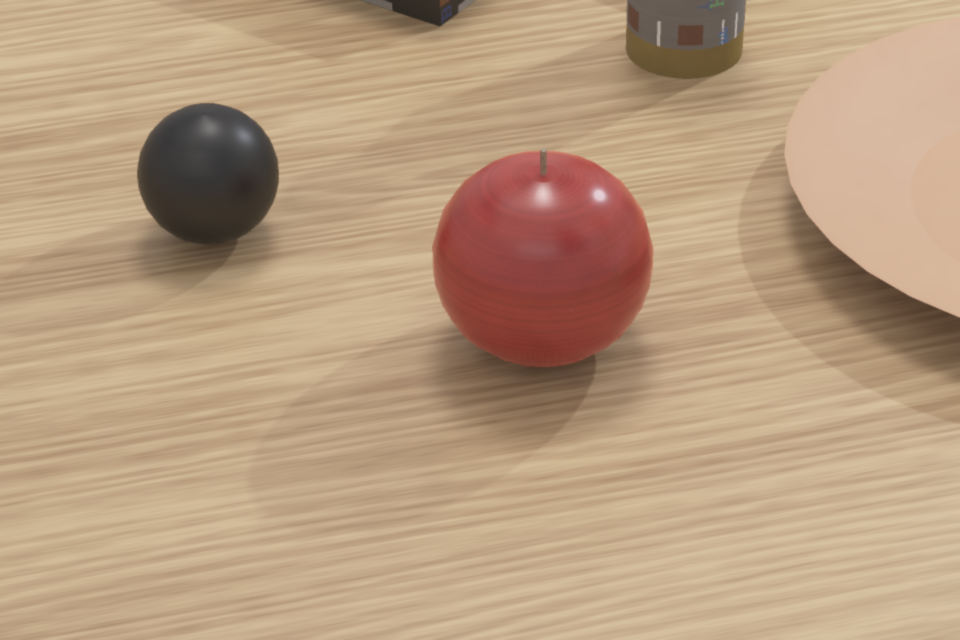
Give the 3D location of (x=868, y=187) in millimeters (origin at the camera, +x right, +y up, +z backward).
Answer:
(159, 54, -1010)

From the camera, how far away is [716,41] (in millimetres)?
1089

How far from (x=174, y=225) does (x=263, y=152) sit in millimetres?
46

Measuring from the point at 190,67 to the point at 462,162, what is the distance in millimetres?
147

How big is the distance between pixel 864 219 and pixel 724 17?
0.144 metres

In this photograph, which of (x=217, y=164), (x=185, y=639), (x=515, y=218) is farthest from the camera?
(x=217, y=164)

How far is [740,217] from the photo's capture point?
101.0 centimetres

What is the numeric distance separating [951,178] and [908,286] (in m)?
0.108

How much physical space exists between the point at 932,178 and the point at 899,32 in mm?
89

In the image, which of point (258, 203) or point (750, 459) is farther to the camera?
point (258, 203)

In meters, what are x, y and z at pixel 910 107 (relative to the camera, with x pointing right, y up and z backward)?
(0.185, 0.091, -1.058)

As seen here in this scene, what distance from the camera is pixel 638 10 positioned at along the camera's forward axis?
109.0 cm

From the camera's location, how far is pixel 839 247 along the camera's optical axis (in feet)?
3.123

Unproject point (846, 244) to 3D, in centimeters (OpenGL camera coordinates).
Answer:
(14.2, 2.9, -95.5)

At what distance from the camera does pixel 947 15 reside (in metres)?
1.141

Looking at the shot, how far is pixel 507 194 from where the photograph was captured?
89.3 centimetres

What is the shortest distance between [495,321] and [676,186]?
16.5 centimetres

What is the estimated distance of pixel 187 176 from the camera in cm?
96.0

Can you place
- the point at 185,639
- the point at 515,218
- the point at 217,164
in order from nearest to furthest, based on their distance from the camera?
the point at 185,639 < the point at 515,218 < the point at 217,164

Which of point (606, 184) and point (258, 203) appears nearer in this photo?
point (606, 184)

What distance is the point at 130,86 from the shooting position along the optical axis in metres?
1.096

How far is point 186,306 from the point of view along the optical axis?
37.96 inches

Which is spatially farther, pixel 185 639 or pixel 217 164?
pixel 217 164
